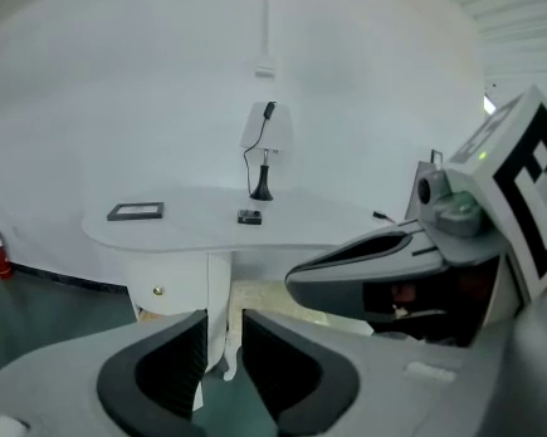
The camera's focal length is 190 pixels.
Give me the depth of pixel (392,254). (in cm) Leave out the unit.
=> 9.2
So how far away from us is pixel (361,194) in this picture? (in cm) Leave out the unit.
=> 105.4
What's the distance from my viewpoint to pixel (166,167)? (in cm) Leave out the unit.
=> 79.1
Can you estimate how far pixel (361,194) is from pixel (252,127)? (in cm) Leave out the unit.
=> 72.3
